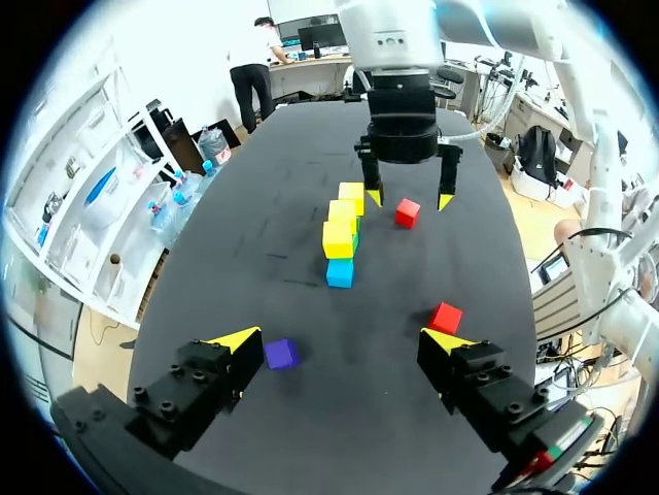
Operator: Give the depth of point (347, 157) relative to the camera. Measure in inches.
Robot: 17.3 inches or so.
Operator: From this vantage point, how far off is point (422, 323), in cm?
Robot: Looks like 25.3 centimeters.
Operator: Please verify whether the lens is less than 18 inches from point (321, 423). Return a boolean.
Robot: True
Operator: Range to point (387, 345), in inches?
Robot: 9.6 inches from the camera.
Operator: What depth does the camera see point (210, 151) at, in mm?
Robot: That's 1652 millimeters.
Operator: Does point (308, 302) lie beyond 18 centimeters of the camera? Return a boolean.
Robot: True
